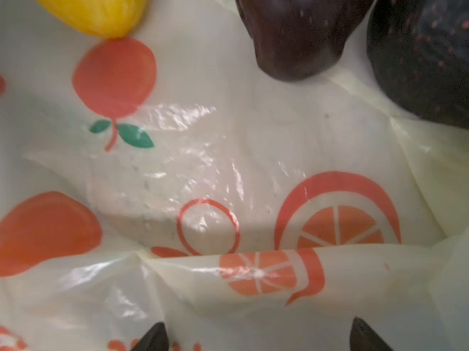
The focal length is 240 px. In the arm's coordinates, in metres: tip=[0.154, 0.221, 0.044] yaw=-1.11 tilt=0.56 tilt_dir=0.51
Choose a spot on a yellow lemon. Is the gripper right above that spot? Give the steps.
Yellow lemon: at (94, 4)
Spot straight below the gripper: (254, 311)
Offset right in the image ≈ -0.069 m
Offset up in the image ≈ 0.130 m
Image right, in the arm's axes = (cos(yaw), sin(yaw)) = (cos(-1.11), sin(-1.11)) = (0.445, -0.896)
Image up, in the arm's axes = (-sin(yaw), cos(yaw)) = (0.896, 0.445)
Move = offset right × image right + offset up × image up = -0.069 × (0.445, -0.896) + 0.130 × (0.896, 0.445) = (0.086, 0.120) m
Target = tip + move = (0.154, 0.221) + (0.086, 0.120) = (0.240, 0.341) m
Length of the move = √(0.086² + 0.120²) = 0.148 m
Lined up (within 0.02 m)? 0.148 ≥ 0.02, so no
